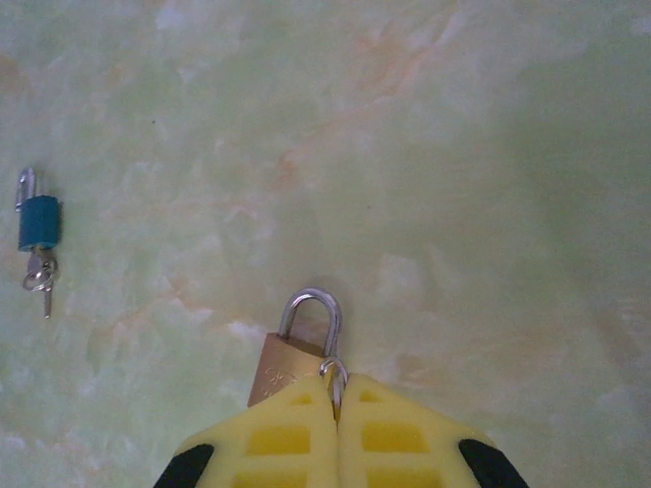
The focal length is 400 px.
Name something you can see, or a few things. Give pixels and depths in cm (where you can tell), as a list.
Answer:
- brass padlock (283, 370): 11.9 cm
- small metal ring (333, 370)

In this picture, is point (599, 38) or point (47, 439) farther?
point (47, 439)

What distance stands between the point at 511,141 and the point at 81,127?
0.673 feet

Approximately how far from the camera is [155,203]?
16.9 cm

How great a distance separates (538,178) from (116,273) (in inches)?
6.64

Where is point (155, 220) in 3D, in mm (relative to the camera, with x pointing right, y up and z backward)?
(-74, 11, -168)

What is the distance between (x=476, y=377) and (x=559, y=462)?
0.025 meters

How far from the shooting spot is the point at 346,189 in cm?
12.8

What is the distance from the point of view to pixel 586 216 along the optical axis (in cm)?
9.7

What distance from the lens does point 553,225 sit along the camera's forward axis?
0.100 meters

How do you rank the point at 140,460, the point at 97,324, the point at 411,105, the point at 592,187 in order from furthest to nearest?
the point at 97,324
the point at 140,460
the point at 411,105
the point at 592,187

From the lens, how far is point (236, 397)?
0.137m

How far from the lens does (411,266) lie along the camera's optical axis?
0.115 meters

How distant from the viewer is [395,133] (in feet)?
0.402

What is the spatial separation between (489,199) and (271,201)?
0.239 feet

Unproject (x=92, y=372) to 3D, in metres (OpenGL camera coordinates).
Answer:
(-0.105, -0.057, -0.175)

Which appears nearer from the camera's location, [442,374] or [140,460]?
[442,374]

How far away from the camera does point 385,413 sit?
7.2cm
